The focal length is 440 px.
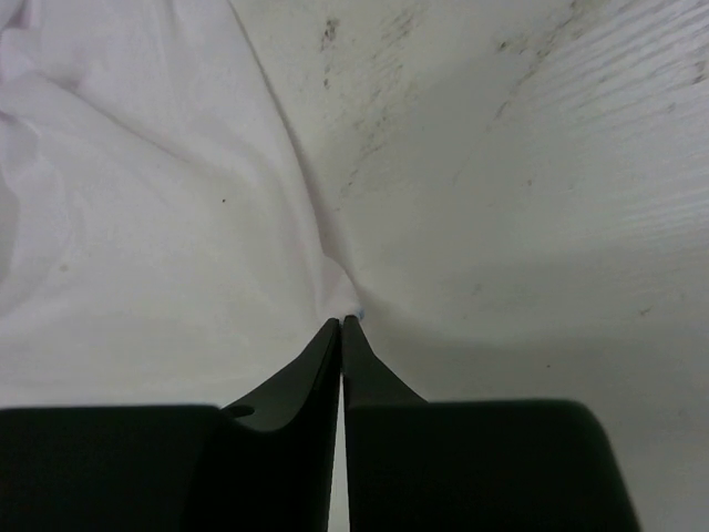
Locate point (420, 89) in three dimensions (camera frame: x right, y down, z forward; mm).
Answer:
(22, -61, 147)

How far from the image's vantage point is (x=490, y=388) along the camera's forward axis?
0.150 m

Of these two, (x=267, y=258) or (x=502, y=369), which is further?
(x=267, y=258)

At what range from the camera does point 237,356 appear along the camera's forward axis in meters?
0.238

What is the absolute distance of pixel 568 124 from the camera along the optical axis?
0.401 ft

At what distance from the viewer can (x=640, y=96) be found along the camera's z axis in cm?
11.2

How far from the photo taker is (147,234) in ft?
0.863

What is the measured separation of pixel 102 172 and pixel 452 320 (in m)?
0.252

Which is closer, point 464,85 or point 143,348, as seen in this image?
point 464,85

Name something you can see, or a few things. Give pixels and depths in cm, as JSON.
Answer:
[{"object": "cloth", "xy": [145, 222], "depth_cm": 26.2}]

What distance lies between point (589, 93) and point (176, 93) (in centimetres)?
19.4

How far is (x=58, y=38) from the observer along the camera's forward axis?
0.287m

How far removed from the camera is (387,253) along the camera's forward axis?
0.543ft

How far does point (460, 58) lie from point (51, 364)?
0.445 metres

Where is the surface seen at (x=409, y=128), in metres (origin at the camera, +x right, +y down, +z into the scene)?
(0.018, -0.049, 0.151)

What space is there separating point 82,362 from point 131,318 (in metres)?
0.108

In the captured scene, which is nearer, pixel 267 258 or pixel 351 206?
pixel 351 206

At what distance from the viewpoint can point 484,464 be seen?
31mm
